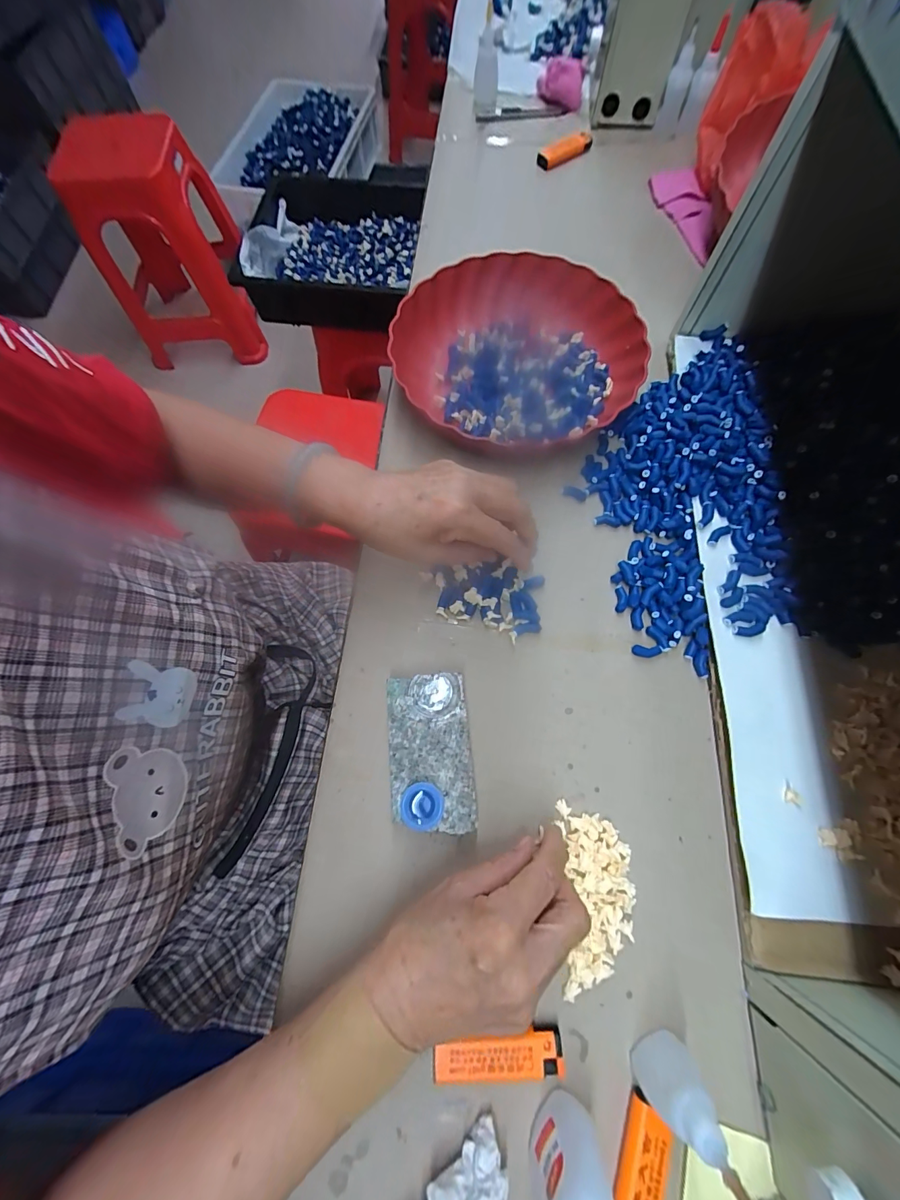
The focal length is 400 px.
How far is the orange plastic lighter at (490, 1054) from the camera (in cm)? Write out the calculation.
Opposite edges: (433, 1062), (562, 1051)
True span ≈ 8.3 cm
Apparent span = √((562 - 433)² + (1062 - 1051)²) = 129 px
Distance from the camera = focal length · true span / apparent span = 400 · 8.3 / 129 = 25.7 cm
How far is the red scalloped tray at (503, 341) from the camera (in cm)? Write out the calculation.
Opposite edges: (388, 353), (650, 353)
True span ≈ 27.3 cm
Apparent span = 650 - 388 = 262 px
Distance from the camera = focal length · true span / apparent span = 400 · 27.3 / 262 = 41.7 cm
